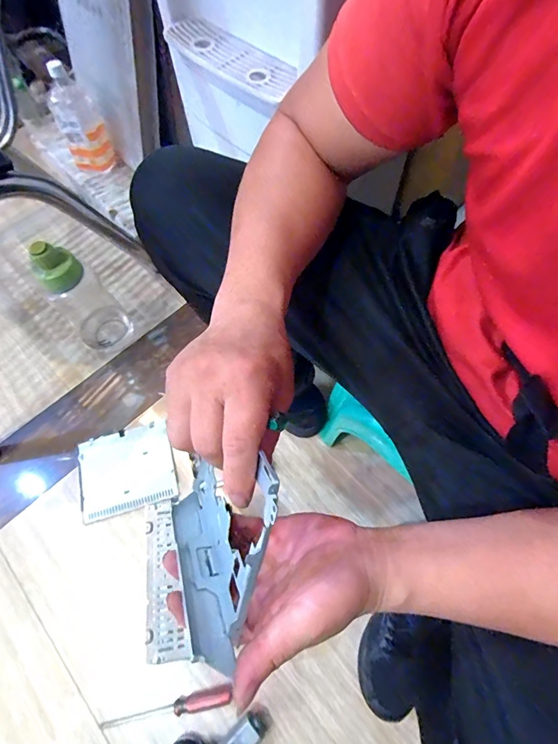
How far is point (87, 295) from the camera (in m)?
0.701
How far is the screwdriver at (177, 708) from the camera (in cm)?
58.8
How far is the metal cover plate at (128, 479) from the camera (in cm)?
74.3
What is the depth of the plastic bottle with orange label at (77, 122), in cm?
92.4
